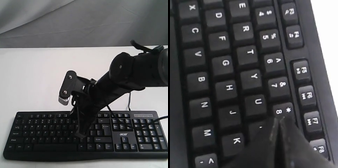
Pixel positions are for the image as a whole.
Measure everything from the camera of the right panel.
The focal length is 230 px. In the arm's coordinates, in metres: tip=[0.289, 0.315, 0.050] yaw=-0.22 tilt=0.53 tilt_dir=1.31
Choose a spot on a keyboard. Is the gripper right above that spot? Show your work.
Keyboard: pixel (221, 64)
Going straight down, the gripper lands at: (275, 141)
Offset right in the image ~ -0.041 m
Offset up in the image ~ 0.053 m
Image right, in the arm's axes = (cos(yaw), sin(yaw)) = (cos(-0.22), sin(-0.22)) = (0.976, -0.218)
Image up, in the arm's axes = (-sin(yaw), cos(yaw)) = (0.218, 0.976)
Move = offset right * image right + offset up * image up = -0.041 * (0.976, -0.218) + 0.053 * (0.218, 0.976) = (-0.028, 0.061) m
Target = tip + move = (0.289, 0.315) + (-0.028, 0.061) = (0.261, 0.376) m
Distance to move = sqrt((-0.028)**2 + 0.061**2) = 0.067 m
Lined up (within 0.02 m)? 0.067 >= 0.02, so no
